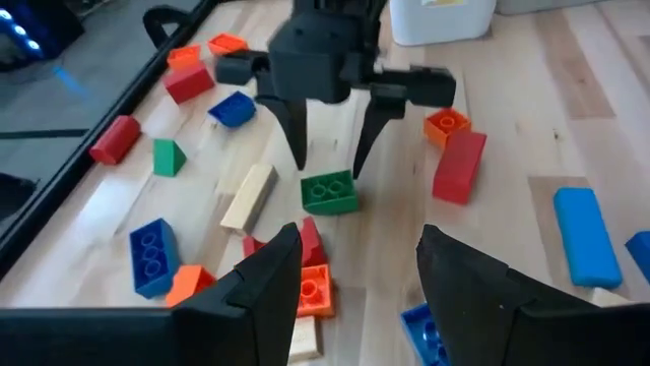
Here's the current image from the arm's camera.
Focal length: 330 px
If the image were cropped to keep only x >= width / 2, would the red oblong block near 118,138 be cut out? Yes.
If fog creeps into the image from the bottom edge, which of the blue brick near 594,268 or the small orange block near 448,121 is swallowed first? The blue brick.
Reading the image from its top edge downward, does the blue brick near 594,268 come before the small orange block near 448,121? No.
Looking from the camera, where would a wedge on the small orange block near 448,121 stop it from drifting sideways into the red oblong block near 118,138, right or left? Left.
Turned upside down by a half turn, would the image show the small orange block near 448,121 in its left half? Yes.
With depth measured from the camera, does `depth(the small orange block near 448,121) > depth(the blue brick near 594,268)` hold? Yes.
